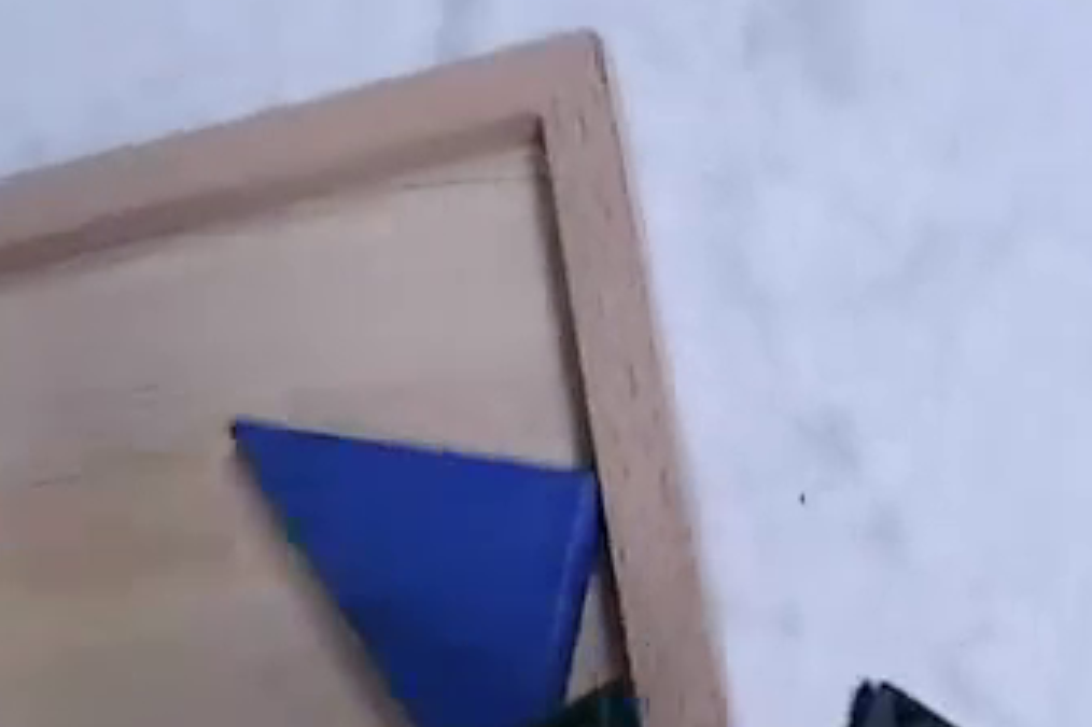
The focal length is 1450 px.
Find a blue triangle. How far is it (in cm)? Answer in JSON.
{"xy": [428, 563], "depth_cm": 17.7}
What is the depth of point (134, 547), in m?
0.190
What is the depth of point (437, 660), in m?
0.175
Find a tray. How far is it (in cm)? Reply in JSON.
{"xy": [634, 415], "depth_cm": 17.6}
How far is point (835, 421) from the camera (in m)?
0.182
